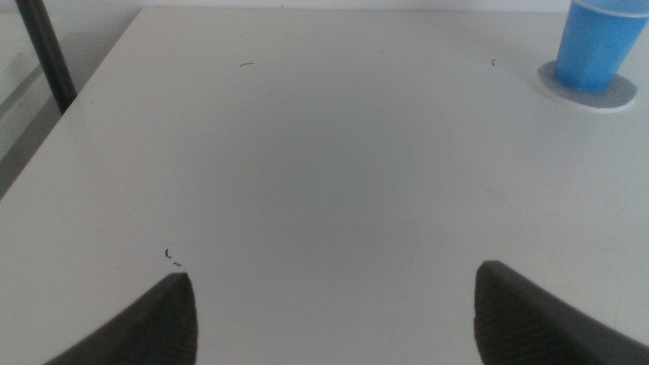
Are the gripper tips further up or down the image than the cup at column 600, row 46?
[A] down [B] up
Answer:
[A] down
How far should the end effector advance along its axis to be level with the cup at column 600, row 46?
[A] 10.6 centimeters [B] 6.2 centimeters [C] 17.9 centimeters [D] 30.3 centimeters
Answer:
[D] 30.3 centimeters
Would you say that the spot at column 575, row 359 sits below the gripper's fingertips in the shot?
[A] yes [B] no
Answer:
[A] yes
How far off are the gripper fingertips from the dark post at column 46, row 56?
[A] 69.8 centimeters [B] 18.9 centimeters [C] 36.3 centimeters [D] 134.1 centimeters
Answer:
[C] 36.3 centimeters
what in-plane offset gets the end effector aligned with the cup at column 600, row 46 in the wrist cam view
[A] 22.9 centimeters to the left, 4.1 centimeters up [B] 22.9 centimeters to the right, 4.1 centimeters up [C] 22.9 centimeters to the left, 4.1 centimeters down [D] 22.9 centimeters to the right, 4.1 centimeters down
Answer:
[B] 22.9 centimeters to the right, 4.1 centimeters up
